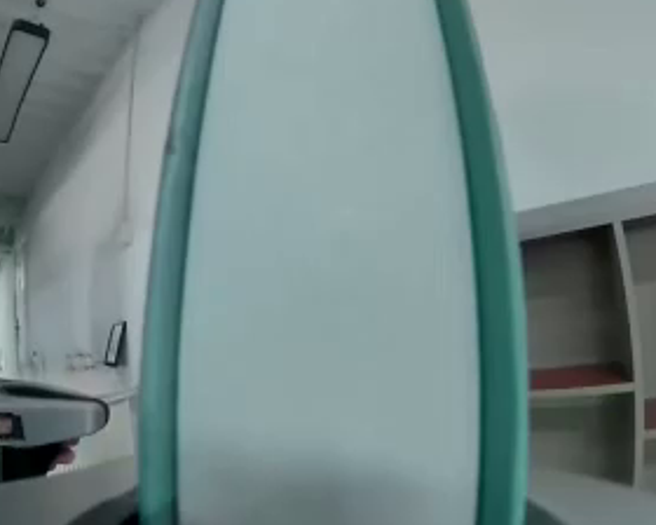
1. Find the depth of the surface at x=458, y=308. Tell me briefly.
6.1 cm.
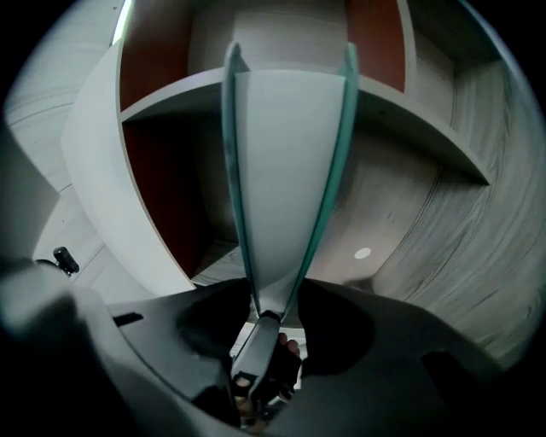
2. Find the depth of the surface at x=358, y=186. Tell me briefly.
21.4 cm.
